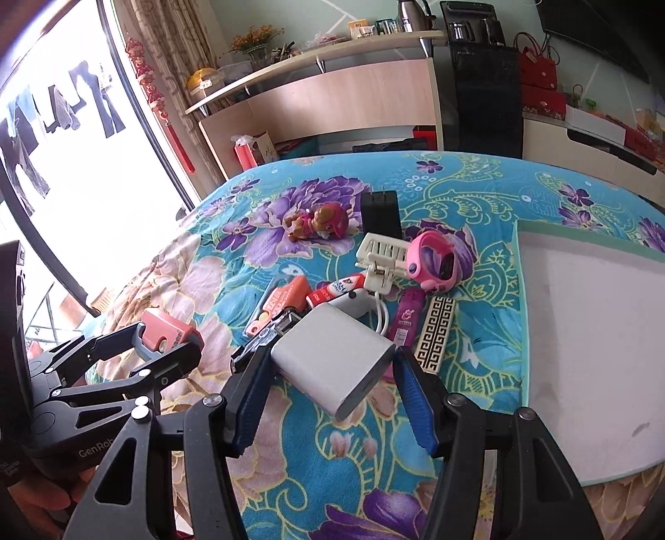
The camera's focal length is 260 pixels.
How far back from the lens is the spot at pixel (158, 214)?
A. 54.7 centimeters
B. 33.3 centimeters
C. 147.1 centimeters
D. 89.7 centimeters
C
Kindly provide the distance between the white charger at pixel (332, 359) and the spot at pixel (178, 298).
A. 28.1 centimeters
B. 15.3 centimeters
A
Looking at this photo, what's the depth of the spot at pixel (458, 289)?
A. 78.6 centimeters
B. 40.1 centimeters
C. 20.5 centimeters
C
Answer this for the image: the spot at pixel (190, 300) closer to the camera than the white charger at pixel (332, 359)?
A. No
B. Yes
A
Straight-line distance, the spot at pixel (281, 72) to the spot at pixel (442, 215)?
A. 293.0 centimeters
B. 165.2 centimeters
B
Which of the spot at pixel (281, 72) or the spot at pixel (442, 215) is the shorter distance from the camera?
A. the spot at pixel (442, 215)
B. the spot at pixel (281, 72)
A
